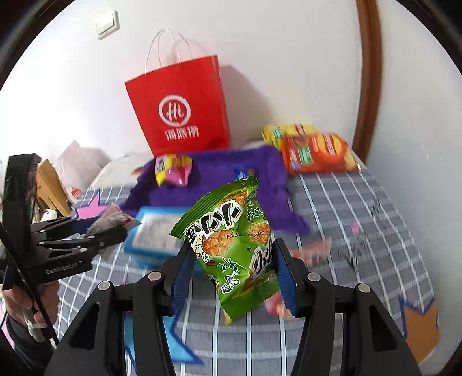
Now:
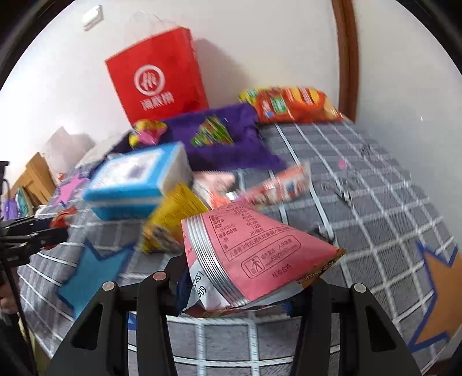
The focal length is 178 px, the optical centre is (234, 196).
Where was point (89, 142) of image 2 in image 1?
[103, 158]
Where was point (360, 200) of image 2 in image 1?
[364, 265]
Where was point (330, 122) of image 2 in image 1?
[348, 172]
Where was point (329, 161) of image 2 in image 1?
[344, 225]
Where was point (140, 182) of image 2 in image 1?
hidden
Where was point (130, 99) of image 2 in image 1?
[153, 127]
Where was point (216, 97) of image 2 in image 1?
[239, 130]
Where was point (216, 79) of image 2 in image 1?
[240, 109]
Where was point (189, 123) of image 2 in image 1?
[217, 163]
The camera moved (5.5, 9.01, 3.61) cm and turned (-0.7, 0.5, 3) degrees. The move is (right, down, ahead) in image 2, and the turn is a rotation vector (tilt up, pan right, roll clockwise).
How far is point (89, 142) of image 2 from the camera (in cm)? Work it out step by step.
In image 1: (103, 158)
Lens distortion: too large to triangulate
Estimated depth ≈ 55.1 cm
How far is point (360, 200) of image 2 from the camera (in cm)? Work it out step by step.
In image 1: (364, 265)
Lens distortion: too large to triangulate
Estimated depth ≈ 17.7 cm
